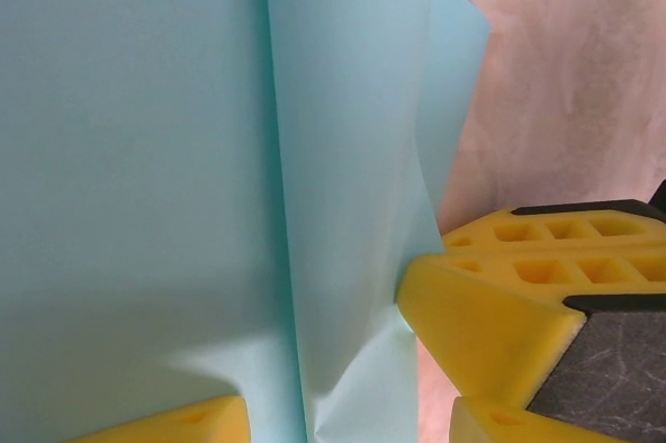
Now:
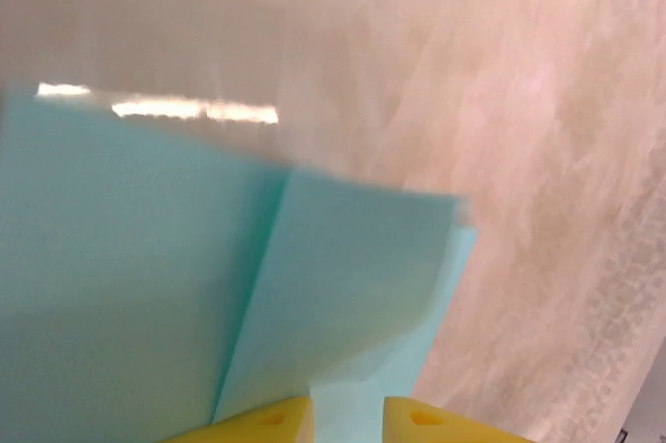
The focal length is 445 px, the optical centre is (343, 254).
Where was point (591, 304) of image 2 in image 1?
hidden
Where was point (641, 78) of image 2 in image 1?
out of view
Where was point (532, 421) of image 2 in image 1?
hidden
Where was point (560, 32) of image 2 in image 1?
out of view
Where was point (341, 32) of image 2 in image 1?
out of view
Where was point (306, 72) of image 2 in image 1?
out of view
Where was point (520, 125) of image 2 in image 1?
out of view
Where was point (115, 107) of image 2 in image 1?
out of view
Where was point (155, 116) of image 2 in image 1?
out of view
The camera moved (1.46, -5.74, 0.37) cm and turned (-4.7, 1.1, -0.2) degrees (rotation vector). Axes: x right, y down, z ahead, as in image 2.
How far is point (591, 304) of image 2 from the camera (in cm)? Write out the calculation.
Match in image 1: hidden, so can't triangulate
Estimated depth ≈ 22.1 cm
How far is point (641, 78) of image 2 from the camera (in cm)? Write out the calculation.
Match in image 1: out of view, so can't triangulate
Estimated depth ≈ 15.4 cm
